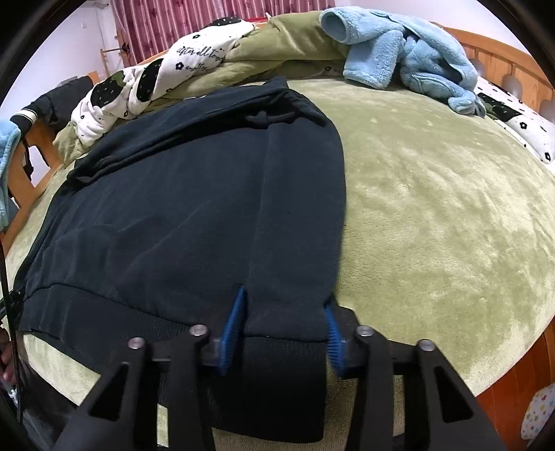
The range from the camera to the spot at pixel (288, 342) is 8.8 centimeters.
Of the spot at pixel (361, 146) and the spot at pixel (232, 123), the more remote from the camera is the spot at pixel (232, 123).
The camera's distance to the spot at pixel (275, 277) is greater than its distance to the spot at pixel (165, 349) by 4.6 centimeters.
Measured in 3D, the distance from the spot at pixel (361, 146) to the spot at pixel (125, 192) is 28.6 centimeters.
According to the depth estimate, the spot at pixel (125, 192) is 21.4 centimeters from the camera.
